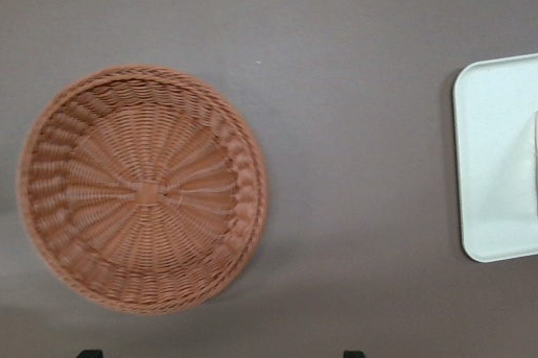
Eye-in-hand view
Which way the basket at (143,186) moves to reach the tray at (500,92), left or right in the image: right.
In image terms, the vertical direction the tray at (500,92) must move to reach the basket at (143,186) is down.
